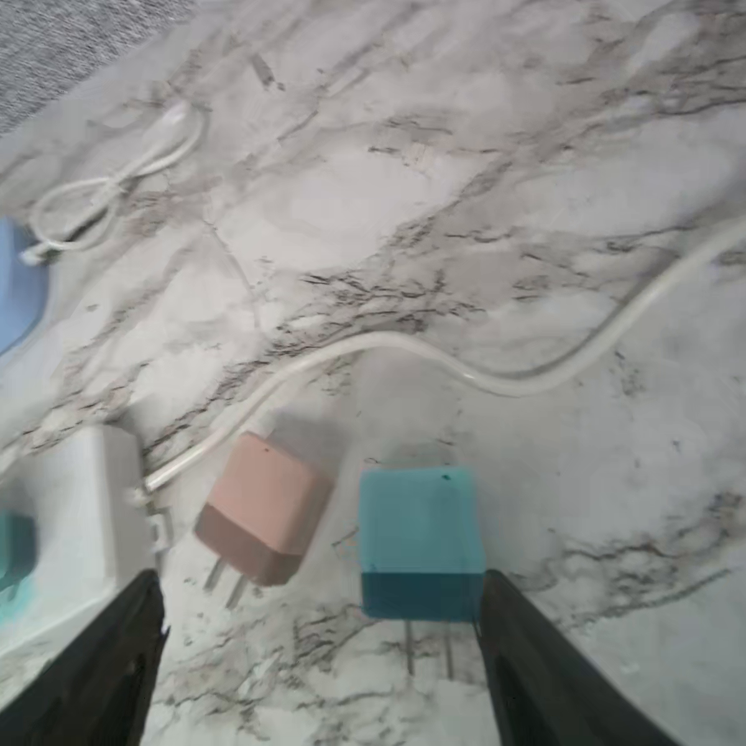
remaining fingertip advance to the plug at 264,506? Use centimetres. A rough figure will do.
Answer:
about 6 centimetres
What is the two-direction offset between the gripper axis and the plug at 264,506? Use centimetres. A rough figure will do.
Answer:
left by 3 centimetres; down by 4 centimetres
